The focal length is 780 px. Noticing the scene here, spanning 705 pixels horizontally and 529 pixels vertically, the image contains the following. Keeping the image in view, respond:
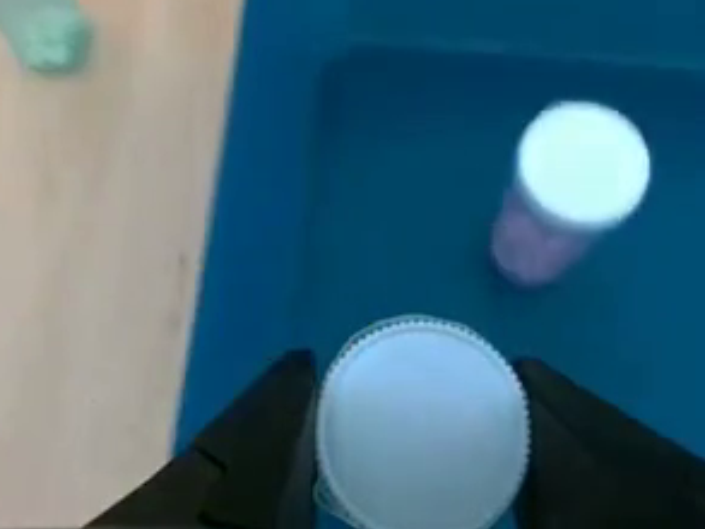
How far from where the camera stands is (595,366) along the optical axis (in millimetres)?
206

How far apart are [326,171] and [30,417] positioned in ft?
0.334

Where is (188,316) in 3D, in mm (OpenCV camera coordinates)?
(-43, 14, 208)

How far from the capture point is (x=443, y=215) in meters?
0.217

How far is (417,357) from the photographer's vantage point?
92 millimetres

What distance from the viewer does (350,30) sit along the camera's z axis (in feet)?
0.725

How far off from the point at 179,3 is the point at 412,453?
0.188 meters

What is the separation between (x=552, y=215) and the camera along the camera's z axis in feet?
0.508

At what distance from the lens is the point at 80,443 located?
0.198 metres

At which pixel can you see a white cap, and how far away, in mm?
(422,436), 89 mm

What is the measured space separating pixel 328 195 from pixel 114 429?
0.084 m

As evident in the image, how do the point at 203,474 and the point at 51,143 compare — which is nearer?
the point at 203,474

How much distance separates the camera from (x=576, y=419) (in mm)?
84

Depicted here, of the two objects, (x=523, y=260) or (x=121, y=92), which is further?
(x=121, y=92)

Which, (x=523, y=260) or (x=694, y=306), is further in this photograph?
(x=694, y=306)

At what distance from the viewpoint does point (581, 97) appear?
0.226m

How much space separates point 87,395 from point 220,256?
7.7 cm

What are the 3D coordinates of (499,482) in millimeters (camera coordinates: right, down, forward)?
(17, 25, 88)
